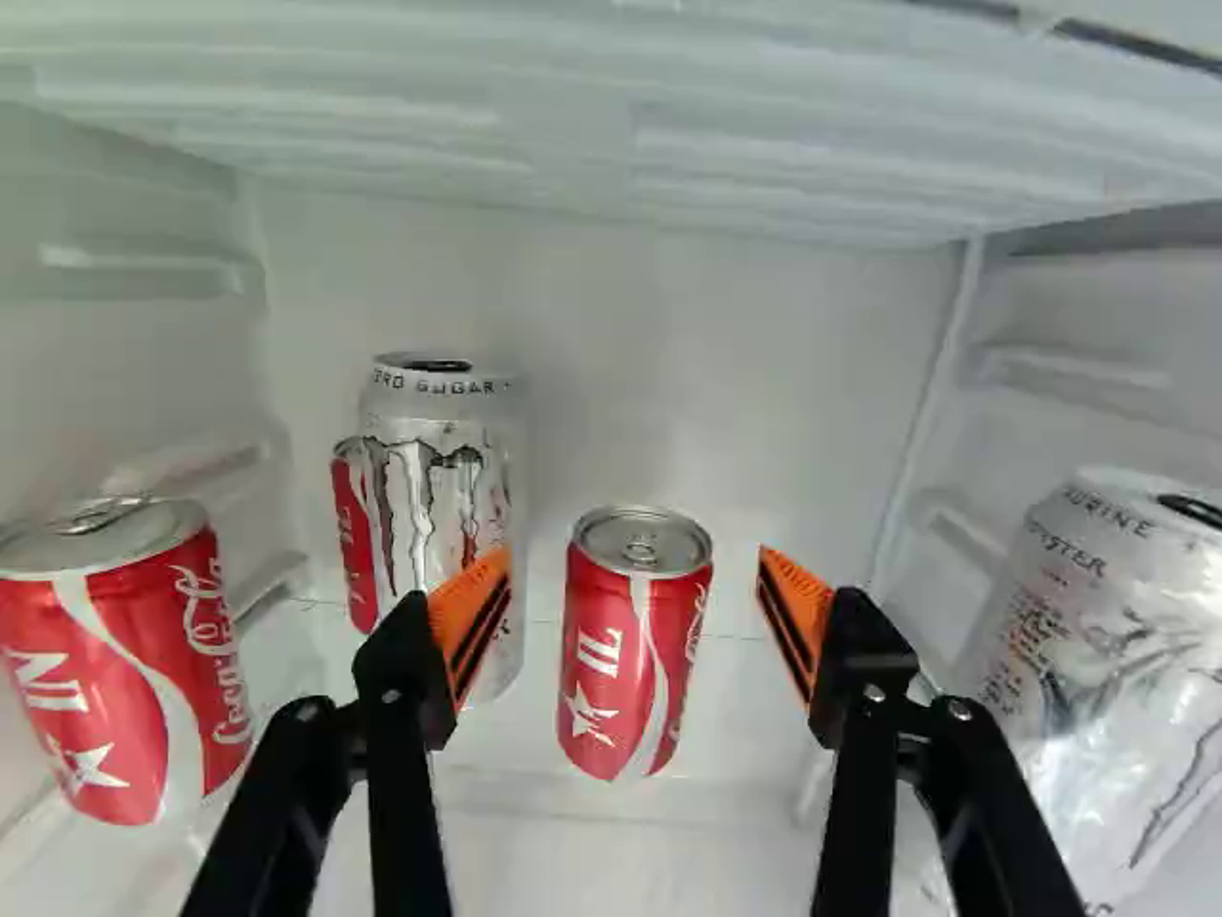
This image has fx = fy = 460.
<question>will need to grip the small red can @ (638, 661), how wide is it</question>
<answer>5.1 centimetres</answer>
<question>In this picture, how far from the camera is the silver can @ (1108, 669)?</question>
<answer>10.6 centimetres</answer>
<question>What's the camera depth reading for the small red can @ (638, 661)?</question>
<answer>16.3 centimetres</answer>
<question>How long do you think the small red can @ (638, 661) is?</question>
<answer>10.2 centimetres</answer>
